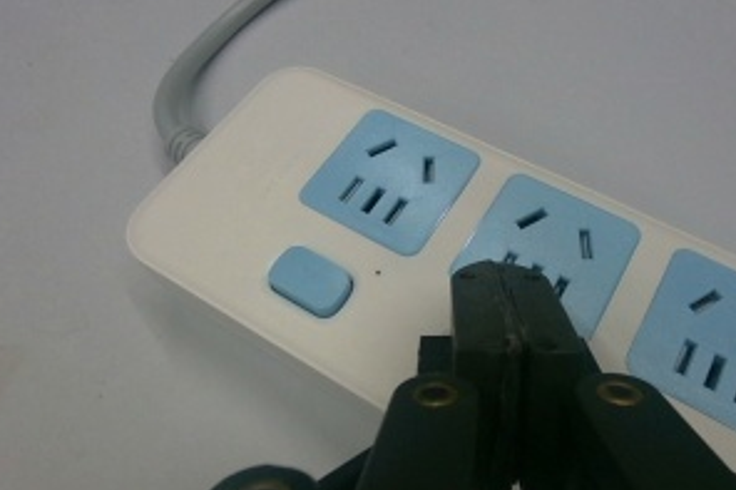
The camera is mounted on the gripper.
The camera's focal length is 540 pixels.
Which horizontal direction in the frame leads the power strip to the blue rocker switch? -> left
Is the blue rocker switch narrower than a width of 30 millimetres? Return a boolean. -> true
